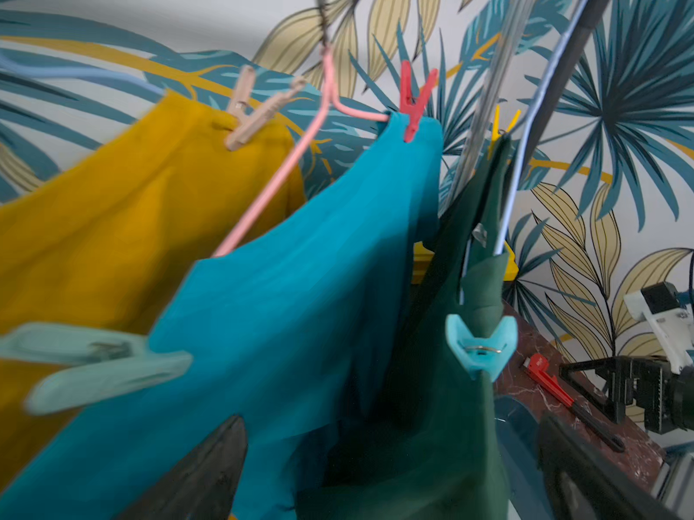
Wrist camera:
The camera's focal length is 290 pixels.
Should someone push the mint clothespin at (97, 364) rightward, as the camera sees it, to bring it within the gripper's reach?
yes
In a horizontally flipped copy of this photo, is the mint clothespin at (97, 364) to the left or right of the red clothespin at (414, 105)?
right
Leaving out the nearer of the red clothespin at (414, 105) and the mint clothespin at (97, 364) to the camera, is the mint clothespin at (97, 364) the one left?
no
